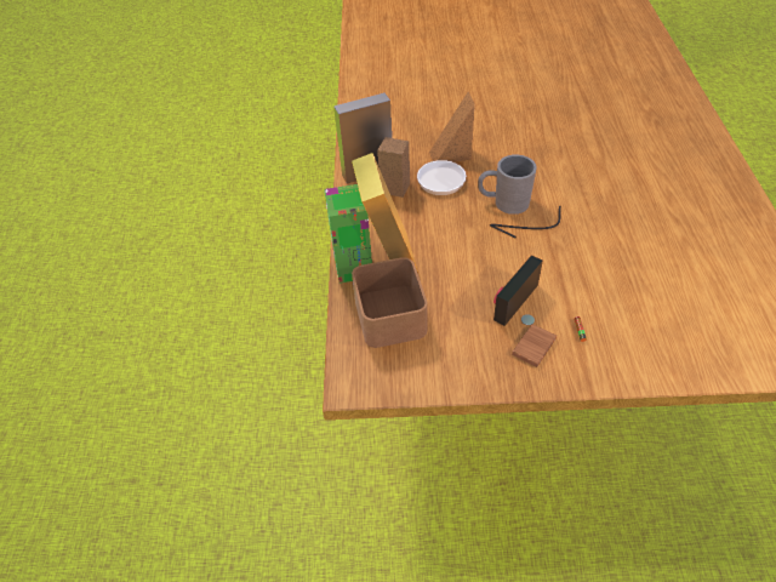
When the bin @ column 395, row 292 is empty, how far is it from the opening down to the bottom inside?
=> 66 millimeters
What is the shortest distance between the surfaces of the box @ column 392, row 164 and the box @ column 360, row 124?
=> 23 millimeters
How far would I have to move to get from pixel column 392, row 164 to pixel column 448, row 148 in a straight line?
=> 153 millimeters
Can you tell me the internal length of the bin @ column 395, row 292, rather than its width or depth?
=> 112 millimeters
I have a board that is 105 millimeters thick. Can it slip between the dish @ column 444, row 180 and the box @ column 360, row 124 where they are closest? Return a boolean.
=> False
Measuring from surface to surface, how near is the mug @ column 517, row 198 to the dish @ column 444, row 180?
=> 48 millimeters
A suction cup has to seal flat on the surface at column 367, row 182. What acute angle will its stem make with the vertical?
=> 15°
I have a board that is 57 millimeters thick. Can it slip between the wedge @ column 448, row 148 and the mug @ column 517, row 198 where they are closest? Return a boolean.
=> True
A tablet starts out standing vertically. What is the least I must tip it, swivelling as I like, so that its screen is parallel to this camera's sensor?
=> 49°
